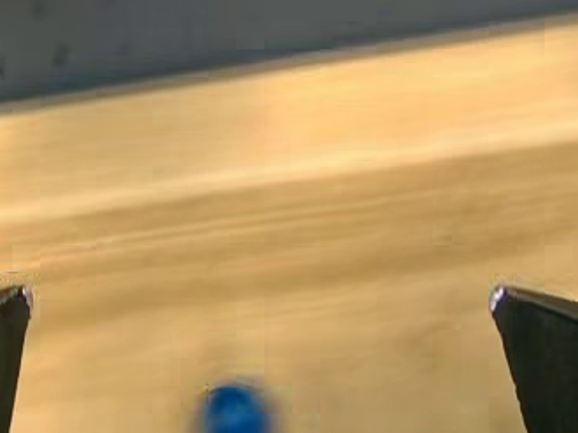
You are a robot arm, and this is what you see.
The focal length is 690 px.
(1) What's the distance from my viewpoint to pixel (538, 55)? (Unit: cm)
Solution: 25.9
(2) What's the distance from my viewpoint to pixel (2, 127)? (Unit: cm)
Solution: 25.6
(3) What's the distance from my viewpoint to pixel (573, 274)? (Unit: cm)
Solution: 20.4
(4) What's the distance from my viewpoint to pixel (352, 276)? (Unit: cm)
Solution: 20.8
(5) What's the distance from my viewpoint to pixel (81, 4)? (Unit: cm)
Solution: 22.7
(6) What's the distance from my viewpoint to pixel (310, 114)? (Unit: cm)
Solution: 24.8
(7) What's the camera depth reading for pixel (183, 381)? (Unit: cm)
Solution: 18.8
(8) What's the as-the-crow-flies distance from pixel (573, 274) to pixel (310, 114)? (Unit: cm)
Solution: 9.9
